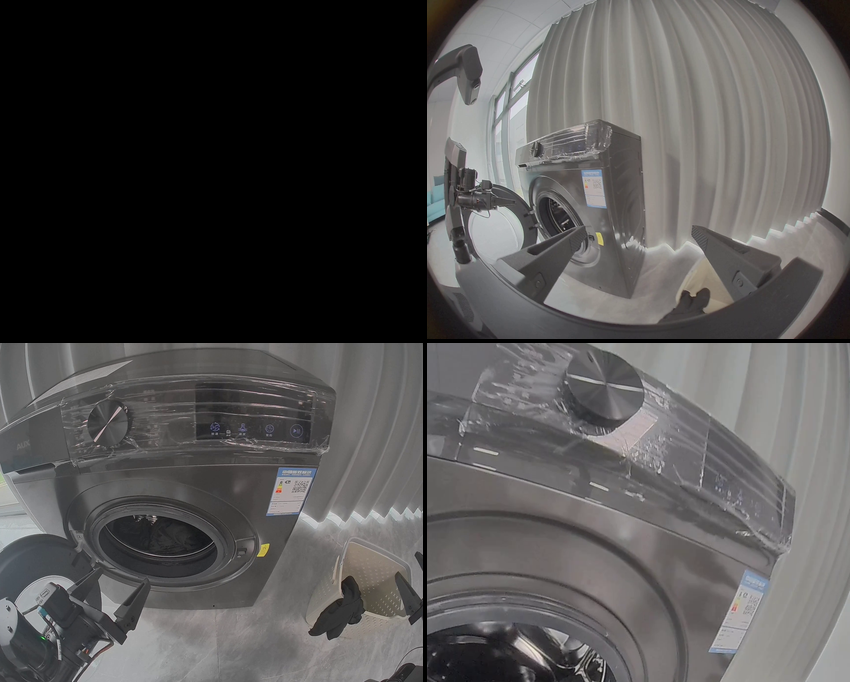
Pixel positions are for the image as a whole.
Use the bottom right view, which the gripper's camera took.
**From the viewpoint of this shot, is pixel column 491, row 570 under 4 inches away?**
no

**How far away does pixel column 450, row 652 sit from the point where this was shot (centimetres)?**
38.8 centimetres

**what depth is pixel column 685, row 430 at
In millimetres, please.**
234 millimetres

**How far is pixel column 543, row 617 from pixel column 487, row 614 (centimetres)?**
4.7 centimetres

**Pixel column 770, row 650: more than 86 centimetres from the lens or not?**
yes

